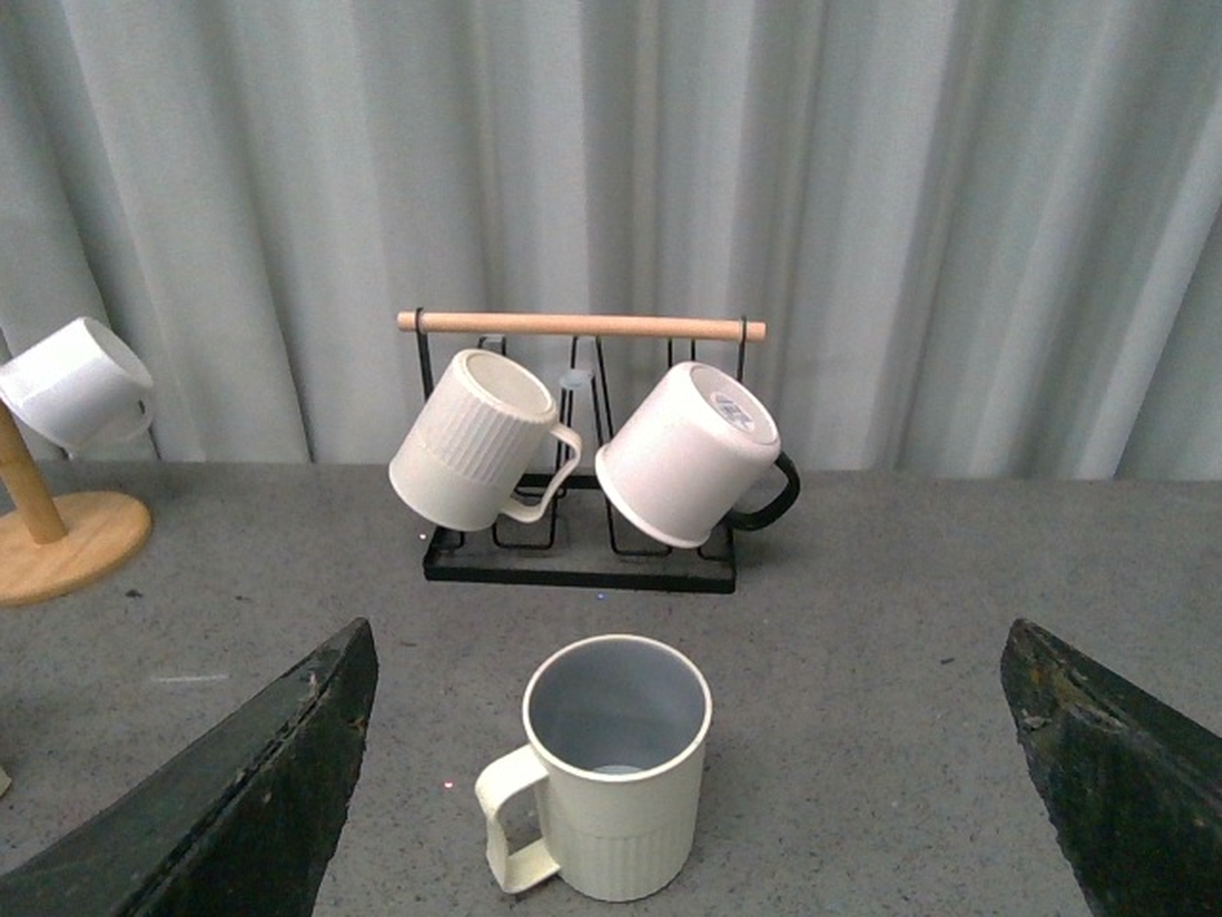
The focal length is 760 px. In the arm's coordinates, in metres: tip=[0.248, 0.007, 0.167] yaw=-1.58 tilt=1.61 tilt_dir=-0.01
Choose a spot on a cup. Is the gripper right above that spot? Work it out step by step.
Cup: pixel (701, 438)
Spot straight below the gripper: below the picture
Gap right in the picture ≈ 0.039 m
Gap up in the picture ≈ 0.328 m
Picture right, in the arm's axes = (cos(yaw), sin(yaw)) = (cos(-1.58), sin(-1.58)) = (-0.009, -1.000)
Picture up, in the arm's axes = (-sin(yaw), cos(yaw)) = (1.000, -0.009)
Move = gap right * picture right + gap up * picture up = 0.039 * (-0.009, -1.000) + 0.328 * (1.000, -0.009) = (0.328, -0.042) m
Goal = tip + move = (0.248, 0.007) + (0.328, -0.042) = (0.576, -0.035) m
Length of the move = sqrt(0.328^2 + (-0.042)^2) = 0.331 m
Lined up (within 0.02 m)? 0.331 >= 0.02, so no
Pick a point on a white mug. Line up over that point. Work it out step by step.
White mug: pixel (617, 711)
Spot straight below the gripper: below the picture
Gap right in the picture ≈ -0.013 m
Gap up in the picture ≈ 0.210 m
Picture right, in the arm's axes = (cos(yaw), sin(yaw)) = (cos(-1.58), sin(-1.58)) = (-0.009, -1.000)
Picture up, in the arm's axes = (-sin(yaw), cos(yaw)) = (1.000, -0.009)
Move = gap right * picture right + gap up * picture up = -0.013 * (-0.009, -1.000) + 0.210 * (1.000, -0.009) = (0.210, 0.011) m
Goal = tip + move = (0.248, 0.007) + (0.210, 0.011) = (0.458, 0.018) m
Length of the move = sqrt(0.210^2 + 0.011^2) = 0.210 m
Lined up before the move (within 0.02 m)? 0.210 >= 0.02, so no
